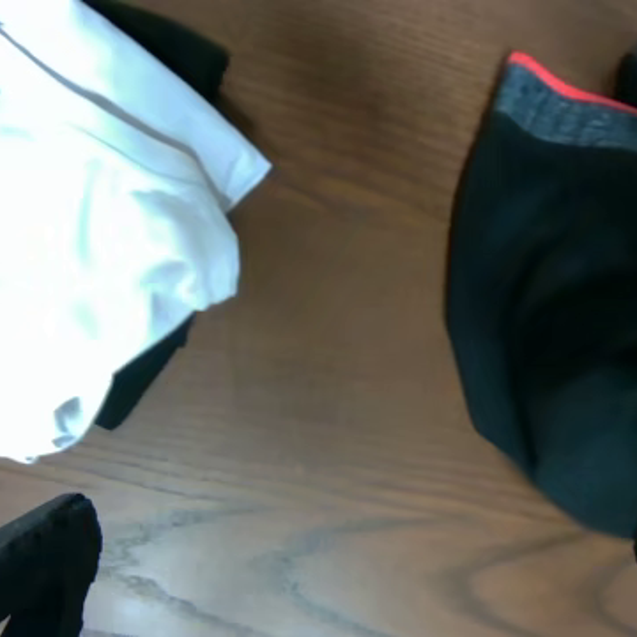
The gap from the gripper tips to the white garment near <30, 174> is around 0.230 meters.
